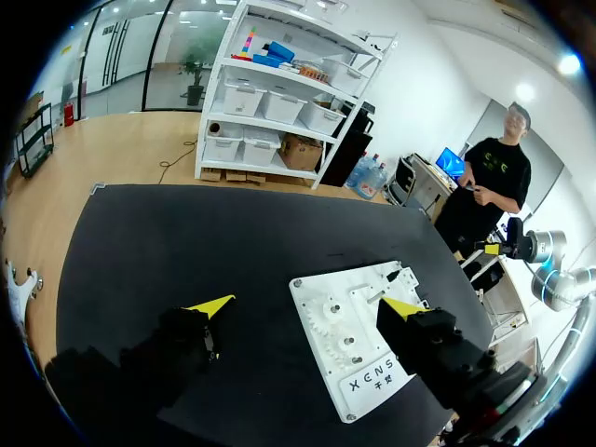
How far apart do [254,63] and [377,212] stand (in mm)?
1194

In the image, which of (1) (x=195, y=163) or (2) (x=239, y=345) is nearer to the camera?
(2) (x=239, y=345)

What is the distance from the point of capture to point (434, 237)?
72.1cm

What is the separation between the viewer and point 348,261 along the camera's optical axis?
0.394m

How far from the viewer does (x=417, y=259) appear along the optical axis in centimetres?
52.7

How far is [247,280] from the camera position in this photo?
273 mm

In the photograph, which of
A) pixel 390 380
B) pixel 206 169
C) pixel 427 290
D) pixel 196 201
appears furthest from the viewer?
pixel 206 169

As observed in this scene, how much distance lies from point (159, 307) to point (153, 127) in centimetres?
229.9

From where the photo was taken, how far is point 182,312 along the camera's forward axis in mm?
68

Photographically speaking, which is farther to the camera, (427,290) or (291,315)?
(427,290)

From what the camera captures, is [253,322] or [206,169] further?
[206,169]

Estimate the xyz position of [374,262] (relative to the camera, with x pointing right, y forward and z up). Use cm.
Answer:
(15.5, 42.7, -7.9)

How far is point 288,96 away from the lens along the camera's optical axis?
1158 millimetres

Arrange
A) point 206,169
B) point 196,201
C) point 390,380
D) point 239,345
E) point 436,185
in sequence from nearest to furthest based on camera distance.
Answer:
point 239,345
point 390,380
point 196,201
point 206,169
point 436,185

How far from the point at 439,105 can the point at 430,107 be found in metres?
0.211

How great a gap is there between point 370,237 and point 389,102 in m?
2.212

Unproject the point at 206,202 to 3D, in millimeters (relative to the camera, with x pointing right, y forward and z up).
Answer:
(-190, 334, 48)

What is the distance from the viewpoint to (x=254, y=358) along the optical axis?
0.659 feet

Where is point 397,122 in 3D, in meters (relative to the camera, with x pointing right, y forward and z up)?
(1.170, 2.090, 1.369)

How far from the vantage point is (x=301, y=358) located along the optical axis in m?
0.224

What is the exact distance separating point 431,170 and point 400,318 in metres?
3.065

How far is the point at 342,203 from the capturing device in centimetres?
54.0

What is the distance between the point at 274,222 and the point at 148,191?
0.872 feet
